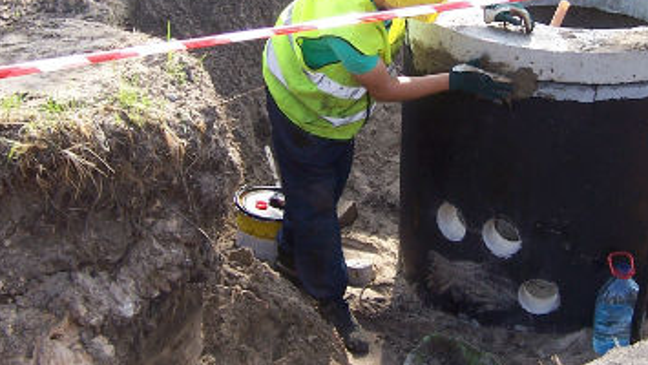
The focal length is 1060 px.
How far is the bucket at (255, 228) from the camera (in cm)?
496.9
